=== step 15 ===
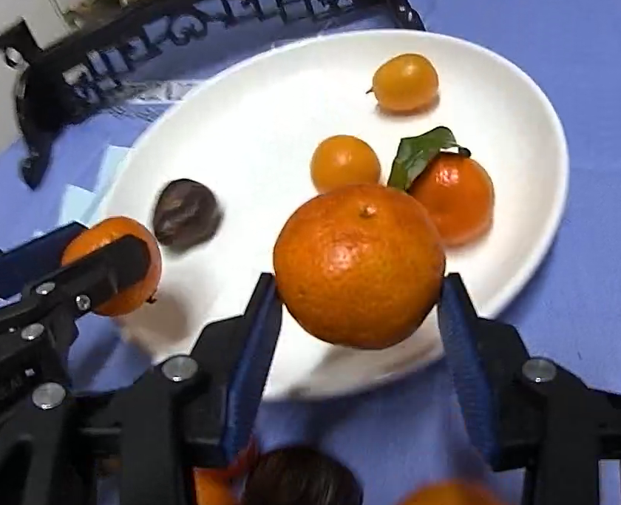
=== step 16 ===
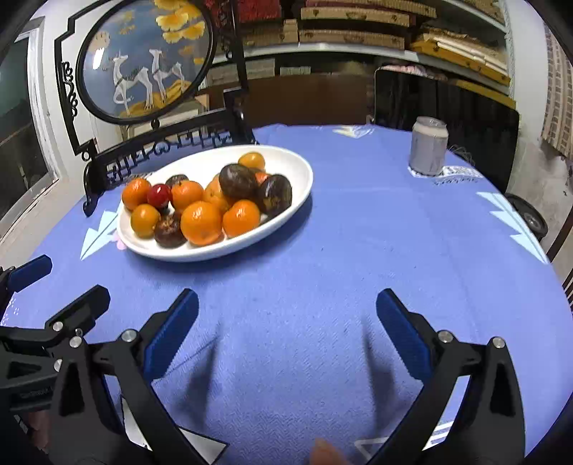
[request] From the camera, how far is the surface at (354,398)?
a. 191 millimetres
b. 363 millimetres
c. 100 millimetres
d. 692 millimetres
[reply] c
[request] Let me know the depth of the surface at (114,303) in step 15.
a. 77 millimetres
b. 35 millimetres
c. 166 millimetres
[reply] c
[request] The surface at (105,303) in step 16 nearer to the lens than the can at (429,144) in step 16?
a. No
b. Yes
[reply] b
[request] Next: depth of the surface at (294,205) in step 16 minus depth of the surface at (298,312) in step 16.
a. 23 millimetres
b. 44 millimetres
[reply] b
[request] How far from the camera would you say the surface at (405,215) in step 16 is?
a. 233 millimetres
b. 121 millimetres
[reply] a
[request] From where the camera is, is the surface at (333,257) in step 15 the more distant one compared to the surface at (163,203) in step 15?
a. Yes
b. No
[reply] b
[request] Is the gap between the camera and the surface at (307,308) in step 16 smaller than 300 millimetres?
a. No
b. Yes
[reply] b
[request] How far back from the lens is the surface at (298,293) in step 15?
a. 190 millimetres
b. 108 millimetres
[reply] b
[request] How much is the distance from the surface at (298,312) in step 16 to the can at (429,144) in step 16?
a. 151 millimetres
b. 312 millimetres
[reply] b
